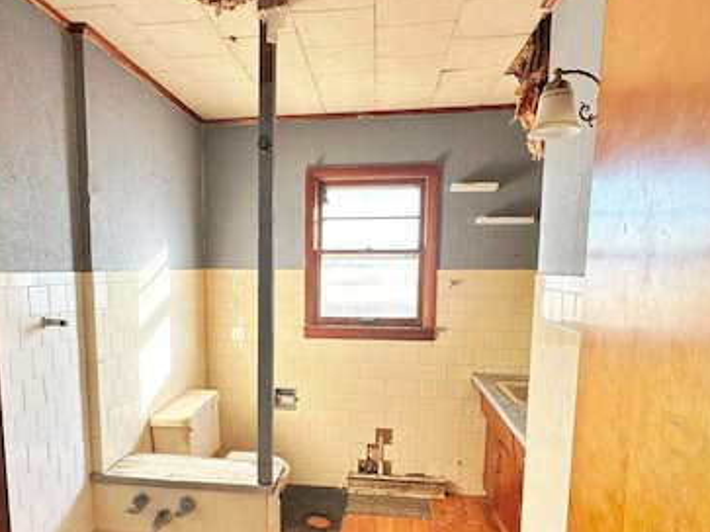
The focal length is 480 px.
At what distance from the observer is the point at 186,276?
9.72 ft

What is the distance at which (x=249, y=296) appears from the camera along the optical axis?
3.21 meters

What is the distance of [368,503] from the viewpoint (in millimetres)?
2906

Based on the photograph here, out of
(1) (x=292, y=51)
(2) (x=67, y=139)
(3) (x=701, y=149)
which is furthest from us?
(1) (x=292, y=51)

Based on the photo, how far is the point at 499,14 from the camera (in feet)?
6.89

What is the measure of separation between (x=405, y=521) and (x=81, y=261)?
7.50ft

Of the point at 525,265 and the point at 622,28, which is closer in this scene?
the point at 622,28

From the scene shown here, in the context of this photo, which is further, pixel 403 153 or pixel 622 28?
pixel 403 153

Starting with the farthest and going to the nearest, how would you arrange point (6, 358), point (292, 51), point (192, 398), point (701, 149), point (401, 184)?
point (401, 184)
point (192, 398)
point (292, 51)
point (6, 358)
point (701, 149)

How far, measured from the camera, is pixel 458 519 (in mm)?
2785

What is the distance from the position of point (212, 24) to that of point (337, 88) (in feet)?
2.94

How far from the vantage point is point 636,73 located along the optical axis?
906 millimetres

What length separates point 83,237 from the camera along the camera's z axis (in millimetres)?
1906

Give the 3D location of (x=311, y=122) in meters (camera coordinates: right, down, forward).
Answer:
(-0.31, -0.89, 3.22)

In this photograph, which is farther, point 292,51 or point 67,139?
point 292,51

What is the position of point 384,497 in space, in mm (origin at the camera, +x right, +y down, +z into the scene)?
(178, 1525, 2979)

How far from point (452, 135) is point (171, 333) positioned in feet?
6.93

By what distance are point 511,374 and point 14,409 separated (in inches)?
107

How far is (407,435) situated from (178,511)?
5.55 ft

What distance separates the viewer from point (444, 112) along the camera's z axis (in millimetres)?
3204

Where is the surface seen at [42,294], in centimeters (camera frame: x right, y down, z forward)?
(-117, 11, 165)

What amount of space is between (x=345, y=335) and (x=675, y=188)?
2550 mm

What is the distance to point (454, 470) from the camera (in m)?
3.10
